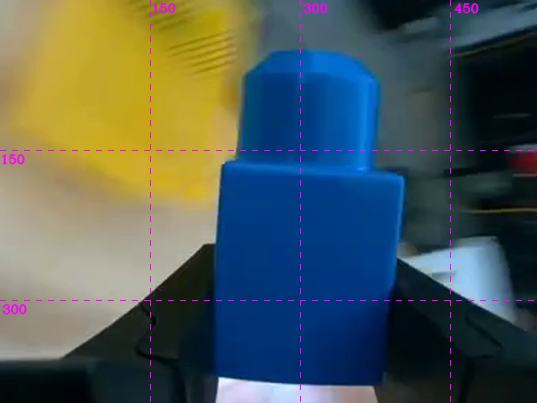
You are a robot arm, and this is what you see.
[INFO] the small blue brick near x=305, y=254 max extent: 6.1 cm
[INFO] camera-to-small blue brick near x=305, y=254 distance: 8.0 cm
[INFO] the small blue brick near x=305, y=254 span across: 3.1 cm
